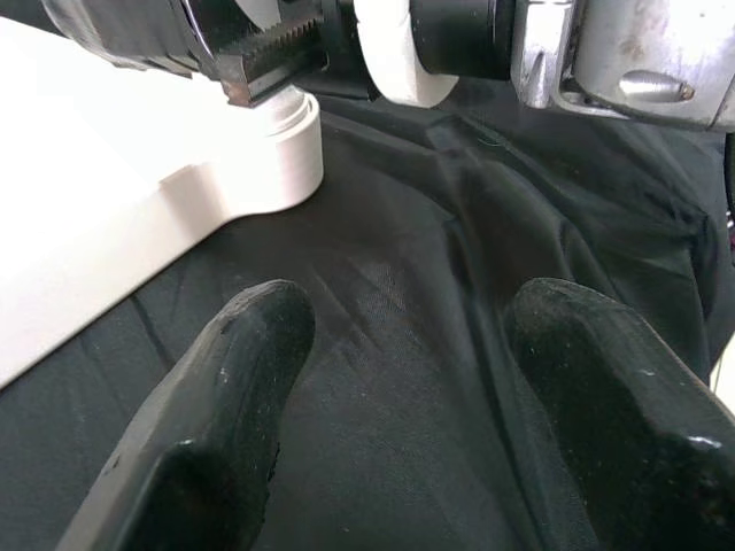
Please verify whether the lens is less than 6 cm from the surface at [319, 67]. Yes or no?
no
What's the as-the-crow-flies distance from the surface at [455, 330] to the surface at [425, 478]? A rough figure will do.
6 cm
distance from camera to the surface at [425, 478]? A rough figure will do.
16 cm
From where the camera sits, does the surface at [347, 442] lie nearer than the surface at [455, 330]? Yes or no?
yes
